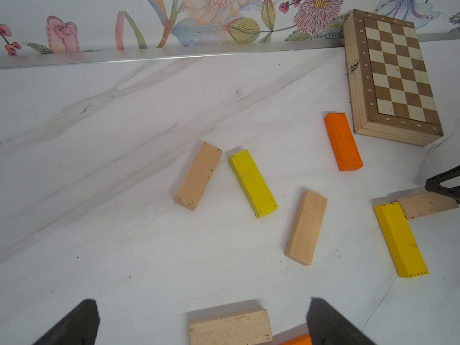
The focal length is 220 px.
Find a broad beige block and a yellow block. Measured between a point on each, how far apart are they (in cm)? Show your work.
Broad beige block: pixel (230, 332), depth ≈ 23.5 cm
Yellow block: pixel (260, 198), depth ≈ 28.7 cm
Offset in the image plane ≈ 13.9 cm
Depth offset = 28.7 - 23.5 = 5.2 cm
Total distance = sqrt(offset in the image plane^2 + depth offset^2) = sqrt(13.9^2 + 5.2^2) = 14.8 cm
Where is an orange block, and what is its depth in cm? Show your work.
Position in the image: (336, 122)
Edge pixels: (333, 113), (352, 170)
Apparent size = sqrt((352 - 333)^2 + (170 - 113)^2) = 60 px
Actual size ≈ 9.0 cm
Depth = focal length * actual size / apparent size = 220 * 9.0 / 60 = 33.0 cm
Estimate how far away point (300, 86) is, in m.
0.378
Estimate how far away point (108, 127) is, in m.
0.318
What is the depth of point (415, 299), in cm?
27.8
